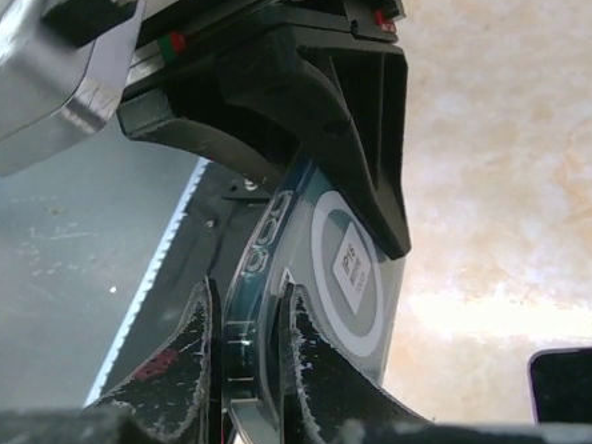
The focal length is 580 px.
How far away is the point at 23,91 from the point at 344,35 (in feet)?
0.325

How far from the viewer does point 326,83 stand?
154mm

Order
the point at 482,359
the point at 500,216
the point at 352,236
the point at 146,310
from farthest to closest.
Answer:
1. the point at 146,310
2. the point at 500,216
3. the point at 482,359
4. the point at 352,236

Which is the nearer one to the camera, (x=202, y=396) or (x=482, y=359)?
(x=202, y=396)

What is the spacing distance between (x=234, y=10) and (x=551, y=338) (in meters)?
0.299

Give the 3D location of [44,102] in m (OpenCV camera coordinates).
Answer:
(-0.045, -0.021, 0.101)

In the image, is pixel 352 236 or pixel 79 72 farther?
pixel 352 236

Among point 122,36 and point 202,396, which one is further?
point 122,36

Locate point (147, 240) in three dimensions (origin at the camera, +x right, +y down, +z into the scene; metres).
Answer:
(-0.140, 0.017, 0.538)

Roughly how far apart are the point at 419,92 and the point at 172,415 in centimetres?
49.0

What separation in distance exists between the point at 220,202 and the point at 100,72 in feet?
1.394

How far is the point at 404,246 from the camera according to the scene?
0.224 m

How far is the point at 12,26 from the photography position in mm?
95

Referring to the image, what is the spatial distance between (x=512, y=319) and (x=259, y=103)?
280mm

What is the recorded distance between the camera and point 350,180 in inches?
7.58

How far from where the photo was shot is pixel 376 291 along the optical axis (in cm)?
20.3

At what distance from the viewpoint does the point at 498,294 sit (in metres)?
0.384

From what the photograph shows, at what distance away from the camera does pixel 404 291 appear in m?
0.413

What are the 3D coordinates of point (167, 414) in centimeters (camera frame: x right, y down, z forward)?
(-1.6, 2.4, 7.1)

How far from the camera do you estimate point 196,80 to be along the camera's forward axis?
15.9 centimetres

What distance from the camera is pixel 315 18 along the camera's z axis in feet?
0.507

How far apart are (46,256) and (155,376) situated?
1.805ft

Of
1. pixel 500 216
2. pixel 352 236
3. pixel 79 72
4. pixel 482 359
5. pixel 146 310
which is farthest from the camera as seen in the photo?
pixel 146 310
